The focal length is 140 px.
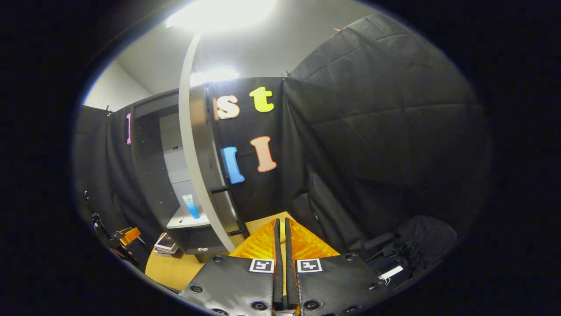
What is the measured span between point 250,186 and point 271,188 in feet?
0.608

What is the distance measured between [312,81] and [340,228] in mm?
1179

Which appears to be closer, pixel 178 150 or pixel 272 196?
pixel 178 150

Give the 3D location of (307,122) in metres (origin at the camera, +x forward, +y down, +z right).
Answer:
(0.984, -0.323, 0.192)

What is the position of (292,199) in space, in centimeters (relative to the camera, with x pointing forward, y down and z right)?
(119.3, 37.4, 10.3)

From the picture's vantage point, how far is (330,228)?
3.037 feet

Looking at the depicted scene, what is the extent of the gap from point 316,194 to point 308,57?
47.10 inches

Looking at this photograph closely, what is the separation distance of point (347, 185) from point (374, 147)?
345 millimetres

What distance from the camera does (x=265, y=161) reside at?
43.74 inches

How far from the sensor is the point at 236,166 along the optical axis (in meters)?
0.987

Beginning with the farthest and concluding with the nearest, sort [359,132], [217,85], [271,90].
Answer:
[271,90], [217,85], [359,132]

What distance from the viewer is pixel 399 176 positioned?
43.3 centimetres

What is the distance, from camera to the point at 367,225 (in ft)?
2.135

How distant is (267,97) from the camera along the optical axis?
111.8 centimetres

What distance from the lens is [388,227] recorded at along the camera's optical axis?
0.504 metres

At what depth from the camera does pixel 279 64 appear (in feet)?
3.745

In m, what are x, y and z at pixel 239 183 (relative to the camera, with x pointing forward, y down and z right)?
(1.021, 0.190, -0.313)

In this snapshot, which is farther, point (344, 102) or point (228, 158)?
point (228, 158)

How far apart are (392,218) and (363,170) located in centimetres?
34.4

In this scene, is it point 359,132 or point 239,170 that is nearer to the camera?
point 359,132

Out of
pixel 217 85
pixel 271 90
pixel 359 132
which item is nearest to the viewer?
pixel 359 132

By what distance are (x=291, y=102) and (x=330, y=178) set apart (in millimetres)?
777

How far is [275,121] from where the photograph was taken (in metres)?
1.145
